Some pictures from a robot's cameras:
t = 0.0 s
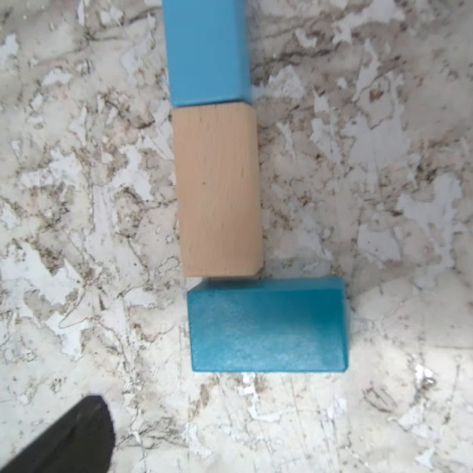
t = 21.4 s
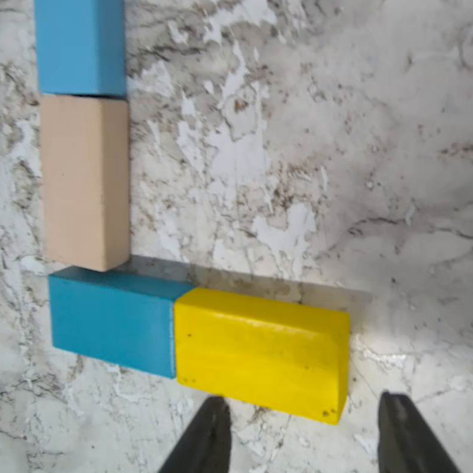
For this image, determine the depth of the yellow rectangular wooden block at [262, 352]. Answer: Around 5.2 in.
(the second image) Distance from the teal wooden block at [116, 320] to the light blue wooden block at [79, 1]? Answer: Around 4.2 in.
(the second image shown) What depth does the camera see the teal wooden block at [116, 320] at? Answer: Around 6.0 in.
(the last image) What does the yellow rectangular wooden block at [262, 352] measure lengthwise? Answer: Around 2.4 in.
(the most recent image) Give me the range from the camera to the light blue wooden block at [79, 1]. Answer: Around 5.4 in.
